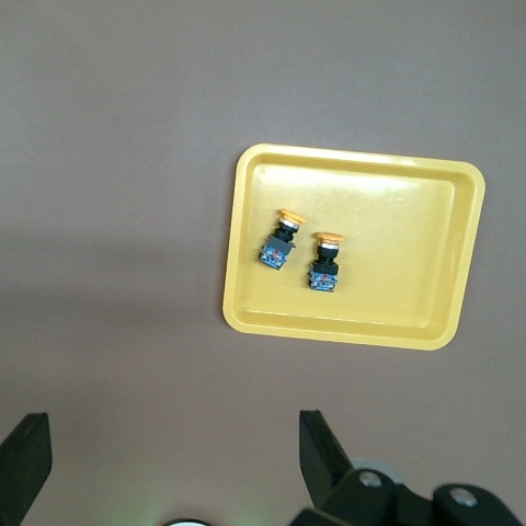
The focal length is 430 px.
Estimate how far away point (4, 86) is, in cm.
58.6
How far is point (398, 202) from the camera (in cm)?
59.4
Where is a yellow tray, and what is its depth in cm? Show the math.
Pixel: (406, 213)
Edges: (231, 235), (471, 258)
Size in the image = √((471 − 231)² + (258 − 235)²) = 241 px
Physical size ≈ 33.4 cm
Depth = focal length × physical size / size in the image = 430 × 33.4 / 241 = 59.6 cm
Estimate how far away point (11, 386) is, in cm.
66.6
